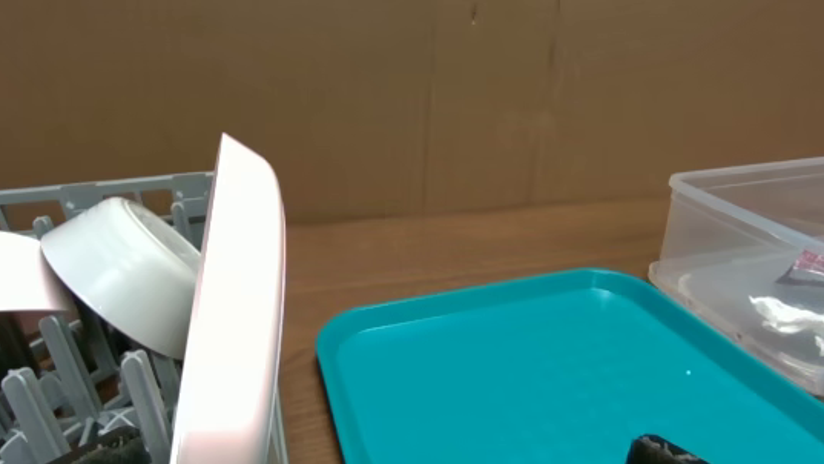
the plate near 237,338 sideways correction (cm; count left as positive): 3
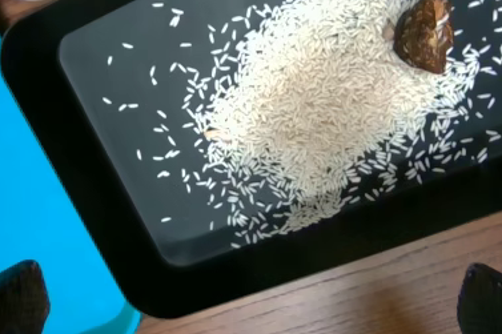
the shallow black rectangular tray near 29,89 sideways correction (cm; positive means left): 12
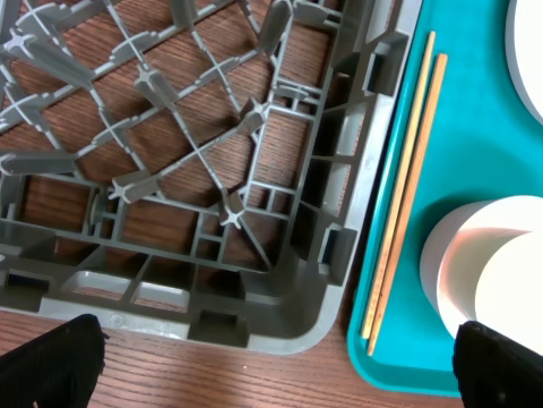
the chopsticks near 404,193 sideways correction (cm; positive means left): -10
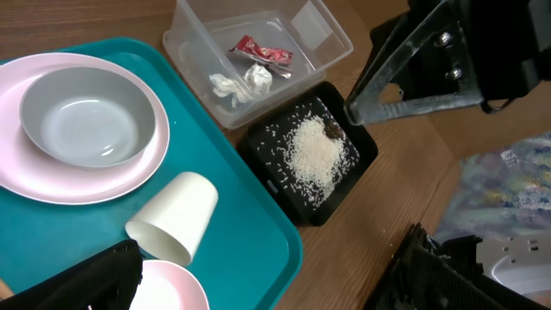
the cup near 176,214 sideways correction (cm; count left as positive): 10
